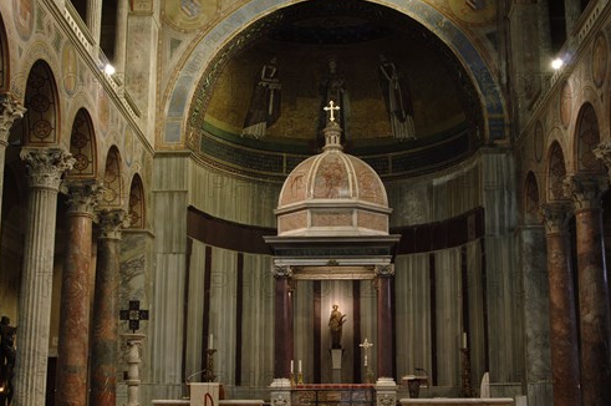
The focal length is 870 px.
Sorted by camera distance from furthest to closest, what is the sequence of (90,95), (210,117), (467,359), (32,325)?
(210,117)
(467,359)
(90,95)
(32,325)

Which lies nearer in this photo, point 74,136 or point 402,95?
point 74,136

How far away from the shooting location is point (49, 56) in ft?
50.4

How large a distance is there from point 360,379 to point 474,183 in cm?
710

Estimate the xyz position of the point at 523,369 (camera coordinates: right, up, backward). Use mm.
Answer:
(5460, -4165, -21632)

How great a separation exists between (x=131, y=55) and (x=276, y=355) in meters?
9.19

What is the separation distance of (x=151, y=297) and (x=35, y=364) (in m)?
7.79

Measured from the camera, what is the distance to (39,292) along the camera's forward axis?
15369 mm

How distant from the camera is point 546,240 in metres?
20.7

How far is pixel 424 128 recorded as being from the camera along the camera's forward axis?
89.7ft

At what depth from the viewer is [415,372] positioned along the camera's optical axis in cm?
2594

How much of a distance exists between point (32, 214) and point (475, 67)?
12975mm

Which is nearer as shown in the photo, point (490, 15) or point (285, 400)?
point (285, 400)

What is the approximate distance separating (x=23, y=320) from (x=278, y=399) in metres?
6.33

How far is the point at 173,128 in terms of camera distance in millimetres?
23851

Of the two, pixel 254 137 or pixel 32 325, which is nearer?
pixel 32 325

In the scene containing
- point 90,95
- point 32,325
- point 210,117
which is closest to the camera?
point 32,325

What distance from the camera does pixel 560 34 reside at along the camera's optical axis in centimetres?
2559

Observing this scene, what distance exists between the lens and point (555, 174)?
19.6 metres

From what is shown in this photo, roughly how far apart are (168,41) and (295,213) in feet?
23.2

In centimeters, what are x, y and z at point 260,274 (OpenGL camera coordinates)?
(-138, -220, -2683)

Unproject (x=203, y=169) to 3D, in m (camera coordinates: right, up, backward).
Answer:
(-2.94, 0.95, -25.25)

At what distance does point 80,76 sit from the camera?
57.0ft
